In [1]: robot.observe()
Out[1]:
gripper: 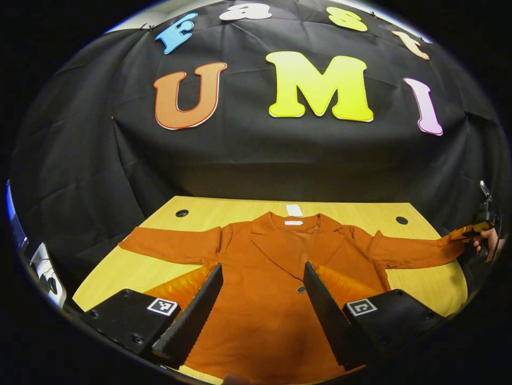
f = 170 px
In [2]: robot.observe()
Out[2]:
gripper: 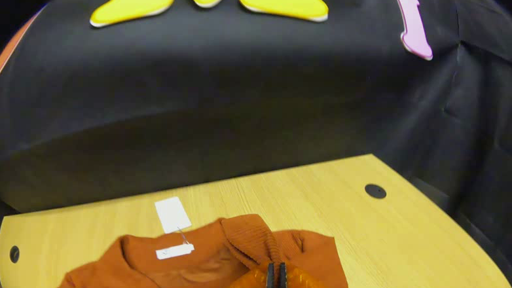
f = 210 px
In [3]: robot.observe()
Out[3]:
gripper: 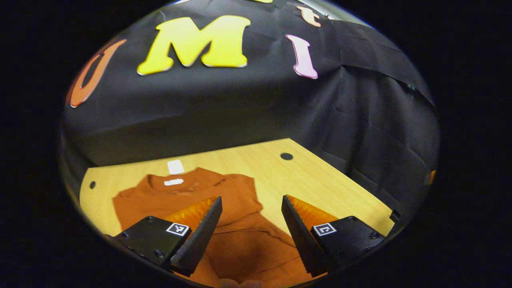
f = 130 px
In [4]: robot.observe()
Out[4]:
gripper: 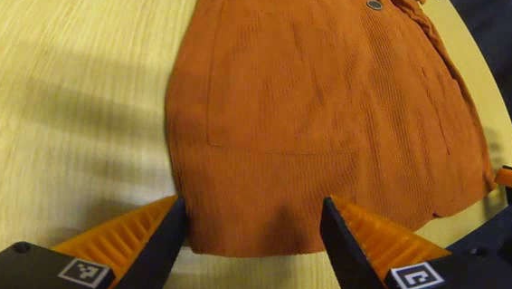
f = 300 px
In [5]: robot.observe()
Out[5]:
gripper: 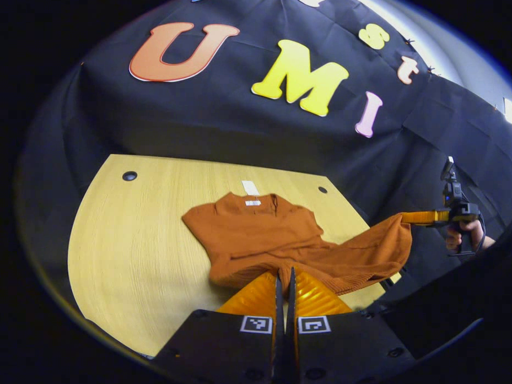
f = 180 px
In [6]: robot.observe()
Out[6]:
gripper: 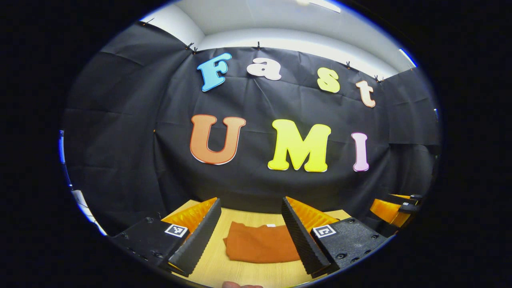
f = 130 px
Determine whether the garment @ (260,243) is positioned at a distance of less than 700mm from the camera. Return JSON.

{"estimate": true}

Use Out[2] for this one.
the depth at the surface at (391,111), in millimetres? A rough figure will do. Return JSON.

{"estimate_mm": 442}

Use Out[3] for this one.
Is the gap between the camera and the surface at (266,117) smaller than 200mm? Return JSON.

{"estimate": false}

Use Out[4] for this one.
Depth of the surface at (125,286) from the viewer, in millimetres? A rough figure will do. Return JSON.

{"estimate_mm": 78}

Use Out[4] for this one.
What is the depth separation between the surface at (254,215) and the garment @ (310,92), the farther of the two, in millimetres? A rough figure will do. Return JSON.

{"estimate_mm": 46}

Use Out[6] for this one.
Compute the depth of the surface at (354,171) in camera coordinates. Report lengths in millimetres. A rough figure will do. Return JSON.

{"estimate_mm": 608}

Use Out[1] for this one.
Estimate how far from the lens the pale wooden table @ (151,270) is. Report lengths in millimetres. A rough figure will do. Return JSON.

{"estimate_mm": 347}

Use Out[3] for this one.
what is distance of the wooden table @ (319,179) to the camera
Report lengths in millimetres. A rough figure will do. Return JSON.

{"estimate_mm": 364}

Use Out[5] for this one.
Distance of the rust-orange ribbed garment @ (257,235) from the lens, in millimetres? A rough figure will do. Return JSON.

{"estimate_mm": 460}

